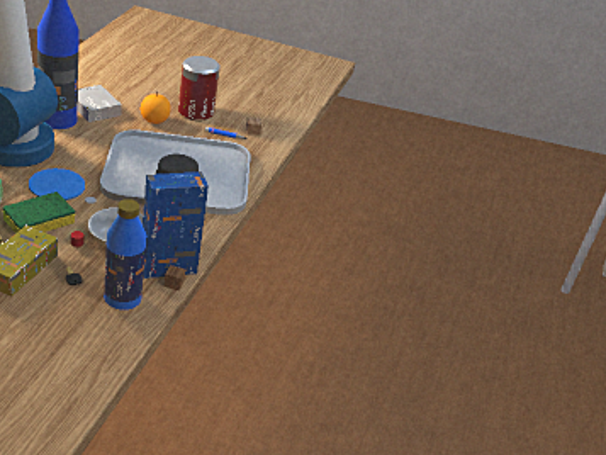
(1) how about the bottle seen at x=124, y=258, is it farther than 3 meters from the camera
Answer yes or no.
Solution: no
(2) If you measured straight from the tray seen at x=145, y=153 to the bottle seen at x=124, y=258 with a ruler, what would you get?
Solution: roughly 0.46 meters
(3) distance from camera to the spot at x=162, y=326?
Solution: roughly 1.27 meters
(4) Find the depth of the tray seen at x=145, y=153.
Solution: roughly 1.65 meters
